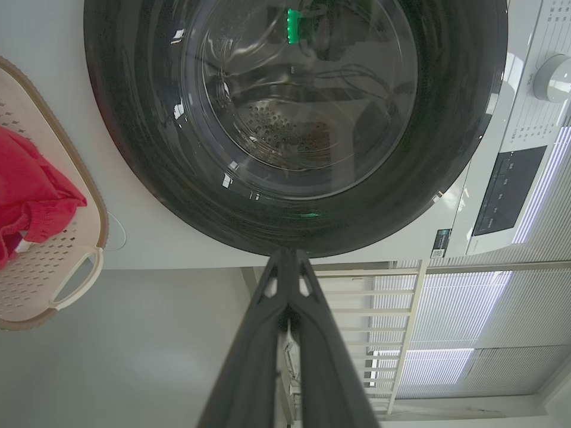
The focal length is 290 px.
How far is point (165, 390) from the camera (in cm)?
80.8
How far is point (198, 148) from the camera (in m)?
0.418
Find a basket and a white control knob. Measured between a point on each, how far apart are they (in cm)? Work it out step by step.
Basket: pixel (9, 299), depth ≈ 34.1 cm
White control knob: pixel (562, 70), depth ≈ 33.4 cm
Gap across the image ≈ 72.6 cm
Depth gap = 34.1 − 33.4 = 0.7 cm
Total distance = √(gap across the image² + depth gap²) = √(72.6² + 0.7²) = 72.6 cm
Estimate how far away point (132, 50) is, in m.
0.324
